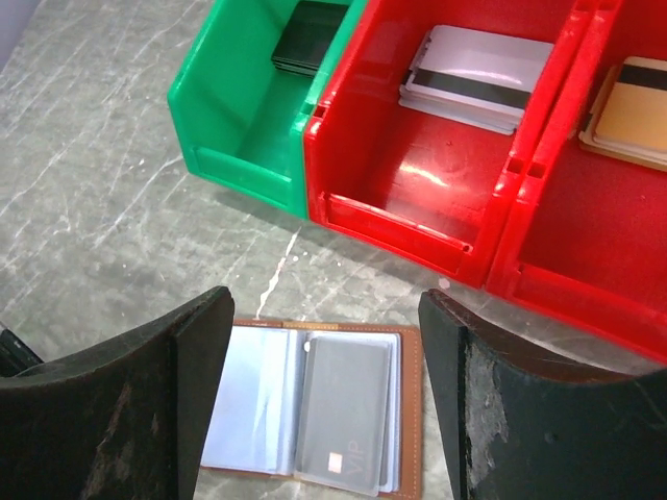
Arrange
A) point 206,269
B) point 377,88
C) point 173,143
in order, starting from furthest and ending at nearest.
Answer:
1. point 173,143
2. point 206,269
3. point 377,88

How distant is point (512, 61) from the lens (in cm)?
26.7

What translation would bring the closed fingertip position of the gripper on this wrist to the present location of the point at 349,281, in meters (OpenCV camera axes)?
(0.009, 0.008, 0.143)

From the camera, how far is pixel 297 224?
0.319 m

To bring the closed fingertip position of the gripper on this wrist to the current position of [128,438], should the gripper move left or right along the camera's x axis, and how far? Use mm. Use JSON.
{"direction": "left", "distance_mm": 38}

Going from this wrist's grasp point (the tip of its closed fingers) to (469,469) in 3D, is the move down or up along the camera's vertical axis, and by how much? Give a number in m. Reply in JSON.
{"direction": "down", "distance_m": 0.036}

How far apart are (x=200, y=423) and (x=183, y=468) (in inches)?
0.56

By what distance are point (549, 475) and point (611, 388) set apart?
0.028 meters

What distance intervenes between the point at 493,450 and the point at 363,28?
0.765 ft

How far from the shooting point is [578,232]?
24.6cm

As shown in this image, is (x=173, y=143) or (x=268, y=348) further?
(x=173, y=143)

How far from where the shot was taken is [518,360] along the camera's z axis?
0.080m

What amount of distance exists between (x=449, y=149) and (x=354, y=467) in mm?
218

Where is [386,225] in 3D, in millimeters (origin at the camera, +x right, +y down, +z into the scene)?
(27, -13, 246)

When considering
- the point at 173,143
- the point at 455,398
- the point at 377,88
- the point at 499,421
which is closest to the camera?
the point at 499,421

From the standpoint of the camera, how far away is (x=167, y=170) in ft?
1.250

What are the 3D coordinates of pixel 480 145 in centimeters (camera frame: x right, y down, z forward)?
(9.6, -7.0, 27.9)

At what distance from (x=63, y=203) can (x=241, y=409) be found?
308 millimetres

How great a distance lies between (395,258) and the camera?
0.285 meters

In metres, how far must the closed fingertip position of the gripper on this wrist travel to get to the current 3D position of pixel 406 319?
0.135

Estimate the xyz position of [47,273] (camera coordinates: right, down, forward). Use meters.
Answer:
(-0.297, 0.027, 0.409)

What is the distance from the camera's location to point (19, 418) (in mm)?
53

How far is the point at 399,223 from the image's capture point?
240mm

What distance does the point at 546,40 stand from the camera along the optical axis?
26.1cm

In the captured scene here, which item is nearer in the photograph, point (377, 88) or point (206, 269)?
point (377, 88)

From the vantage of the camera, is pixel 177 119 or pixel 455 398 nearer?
pixel 455 398

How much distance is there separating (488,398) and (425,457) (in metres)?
0.194
